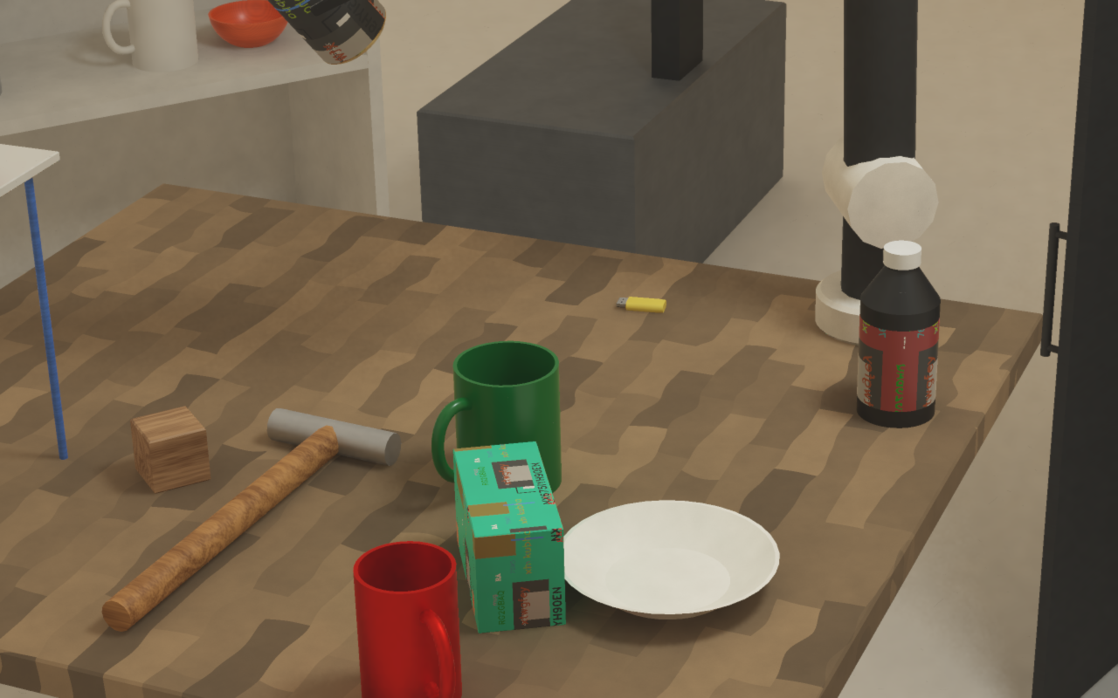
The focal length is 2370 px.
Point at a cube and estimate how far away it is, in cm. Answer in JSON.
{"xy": [170, 449], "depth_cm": 185.5}
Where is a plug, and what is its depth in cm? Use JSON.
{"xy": [642, 304], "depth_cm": 215.0}
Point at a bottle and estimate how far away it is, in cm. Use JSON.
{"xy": [898, 342], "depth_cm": 190.4}
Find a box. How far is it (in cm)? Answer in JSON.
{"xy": [509, 537], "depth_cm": 164.1}
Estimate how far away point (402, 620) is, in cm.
153.9
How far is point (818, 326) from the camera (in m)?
2.107
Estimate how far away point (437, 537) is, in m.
1.794
